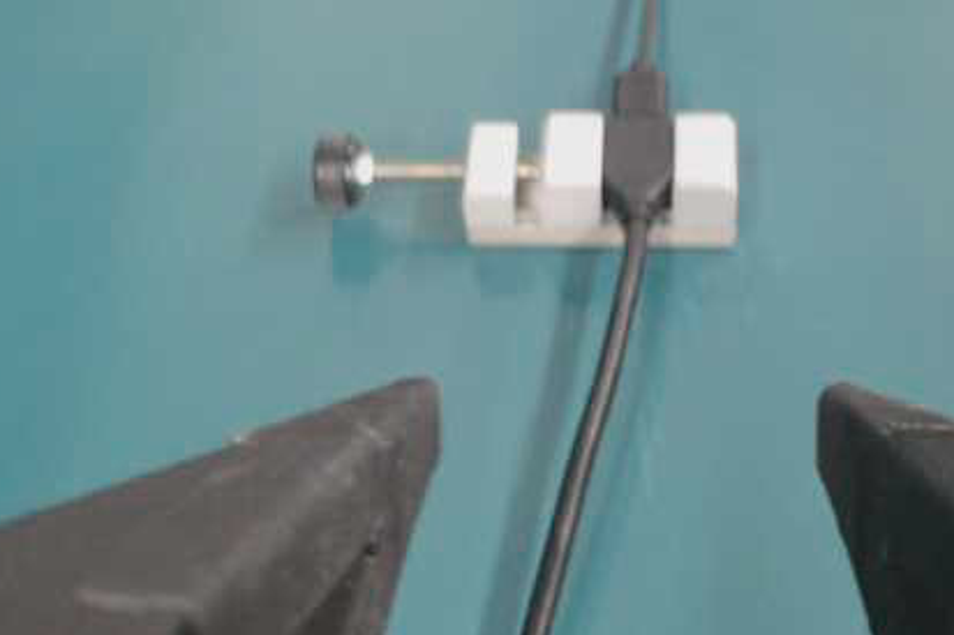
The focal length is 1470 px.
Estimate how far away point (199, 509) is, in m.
0.097
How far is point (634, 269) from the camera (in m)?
0.315
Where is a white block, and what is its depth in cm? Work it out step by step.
Position in the image: (490, 167)
Endpoints: (487, 230), (492, 124)
Size in pixels = √((492 - 487)² + (230 - 124)²) = 106 px
Physical size ≈ 2.6 cm
Distance from the camera = focal length × physical size / size in pixels = 1470 × 2.6 / 106 = 36.1 cm
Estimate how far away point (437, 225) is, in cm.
34.8
